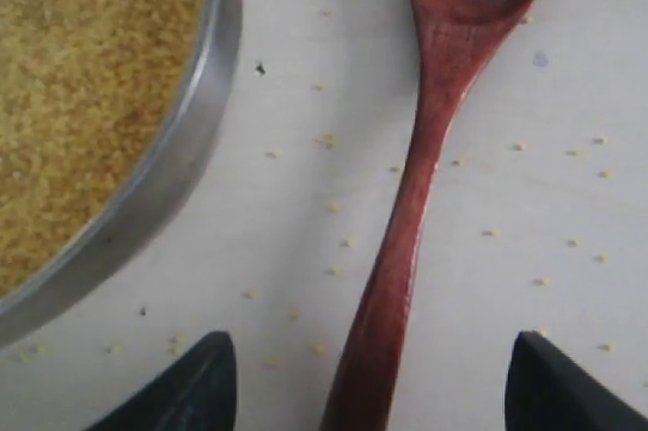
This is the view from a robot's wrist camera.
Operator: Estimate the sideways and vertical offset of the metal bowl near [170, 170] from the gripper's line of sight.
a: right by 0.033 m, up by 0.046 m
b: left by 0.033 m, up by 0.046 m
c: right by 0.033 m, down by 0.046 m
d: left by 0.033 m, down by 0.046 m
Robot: b
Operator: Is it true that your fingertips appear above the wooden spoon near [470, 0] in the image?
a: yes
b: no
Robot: b
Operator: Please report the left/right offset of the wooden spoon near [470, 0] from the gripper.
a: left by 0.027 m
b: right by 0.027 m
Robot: b
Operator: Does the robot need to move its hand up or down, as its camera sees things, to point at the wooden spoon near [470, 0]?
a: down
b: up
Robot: b
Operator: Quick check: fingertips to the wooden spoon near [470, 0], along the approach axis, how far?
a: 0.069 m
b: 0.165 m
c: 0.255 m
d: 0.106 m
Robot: a
